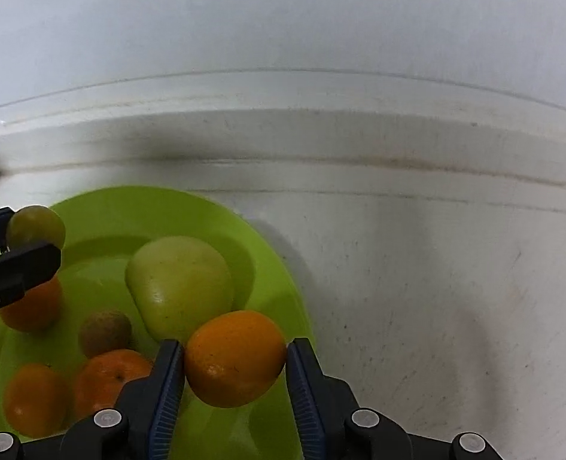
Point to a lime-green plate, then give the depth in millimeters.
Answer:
(278, 269), 179 millimeters

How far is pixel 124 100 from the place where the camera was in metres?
0.227

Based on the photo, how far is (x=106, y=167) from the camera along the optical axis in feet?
0.846

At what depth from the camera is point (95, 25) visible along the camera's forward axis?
182mm

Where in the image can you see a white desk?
[499,317]

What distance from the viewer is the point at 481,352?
172 mm

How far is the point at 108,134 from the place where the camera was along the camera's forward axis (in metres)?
0.237

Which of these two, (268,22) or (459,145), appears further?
(459,145)

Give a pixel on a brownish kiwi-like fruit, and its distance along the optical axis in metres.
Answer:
(106, 333), 0.152 metres

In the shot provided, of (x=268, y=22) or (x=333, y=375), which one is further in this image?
(x=268, y=22)

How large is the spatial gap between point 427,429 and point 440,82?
20.2 centimetres

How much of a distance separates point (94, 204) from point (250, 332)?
153mm

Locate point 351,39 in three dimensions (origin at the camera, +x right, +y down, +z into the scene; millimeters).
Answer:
(43, -112, 195)

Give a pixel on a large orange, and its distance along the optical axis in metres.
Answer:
(234,357), 0.104 metres

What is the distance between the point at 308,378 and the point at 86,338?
0.383ft

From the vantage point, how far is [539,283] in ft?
0.641

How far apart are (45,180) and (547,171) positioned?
1.330 ft

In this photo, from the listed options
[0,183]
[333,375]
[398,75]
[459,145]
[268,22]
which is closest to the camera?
[333,375]

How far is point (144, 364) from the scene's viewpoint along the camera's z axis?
0.136 meters

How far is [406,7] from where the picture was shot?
0.174 m

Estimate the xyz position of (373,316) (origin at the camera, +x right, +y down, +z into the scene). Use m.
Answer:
(0.048, 0.045, 0.186)

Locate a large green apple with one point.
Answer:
[179,290]
